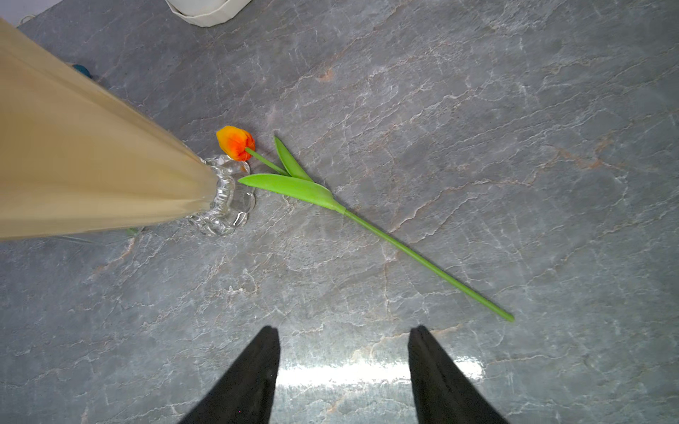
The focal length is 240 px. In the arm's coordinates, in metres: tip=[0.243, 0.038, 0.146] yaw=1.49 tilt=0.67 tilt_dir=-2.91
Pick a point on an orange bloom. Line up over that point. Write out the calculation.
Orange bloom: at (234, 139)
Where the gripper would land: (376, 289)
Offset right in the picture ≈ -0.145 m
Offset up in the picture ≈ 0.142 m
Picture right, in the arm's axes = (cos(yaw), sin(yaw)) = (cos(1.49), sin(1.49)) = (0.081, 0.997)
Picture up, in the arm's axes = (-sin(yaw), cos(yaw)) = (-0.997, 0.081)
Move = offset right * picture right + offset up * picture up = -0.145 * (0.081, 0.997) + 0.142 * (-0.997, 0.081) = (-0.153, -0.133) m
Goal = tip + move = (0.243, 0.038) + (-0.153, -0.133) = (0.090, -0.095) m
Distance to move = sqrt((-0.153)^2 + (-0.133)^2) = 0.203 m
Lined up to begin with (within 0.02 m)? 0.203 >= 0.02, so no
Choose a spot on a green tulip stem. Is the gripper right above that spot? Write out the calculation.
Green tulip stem: at (366, 224)
Where the gripper would land: (376, 289)
Offset right in the picture ≈ -0.009 m
Offset up in the picture ≈ 0.057 m
Picture right, in the arm's axes = (cos(yaw), sin(yaw)) = (cos(1.49), sin(1.49)) = (0.081, 0.997)
Picture up, in the arm's axes = (-sin(yaw), cos(yaw)) = (-0.997, 0.081)
Move = offset right * picture right + offset up * picture up = -0.009 * (0.081, 0.997) + 0.057 * (-0.997, 0.081) = (-0.058, -0.004) m
Goal = tip + move = (0.243, 0.038) + (-0.058, -0.004) = (0.185, 0.034) m
Distance to move = sqrt((-0.058)^2 + (-0.004)^2) = 0.058 m
Lined up (within 0.02 m)? 0.058 >= 0.02, so no
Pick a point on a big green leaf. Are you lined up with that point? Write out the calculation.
Big green leaf: at (305, 190)
Where the gripper would land: (376, 289)
Offset right in the picture ≈ -0.067 m
Offset up in the picture ≈ 0.089 m
Picture right, in the arm's axes = (cos(yaw), sin(yaw)) = (cos(1.49), sin(1.49)) = (0.081, 0.997)
Picture up, in the arm's axes = (-sin(yaw), cos(yaw)) = (-0.997, 0.081)
Move = offset right * picture right + offset up * picture up = -0.067 * (0.081, 0.997) + 0.089 * (-0.997, 0.081) = (-0.094, -0.060) m
Goal = tip + move = (0.243, 0.038) + (-0.094, -0.060) = (0.149, -0.022) m
Distance to move = sqrt((-0.094)^2 + (-0.060)^2) = 0.112 m
Lined up (within 0.02 m)? 0.112 >= 0.02, so no
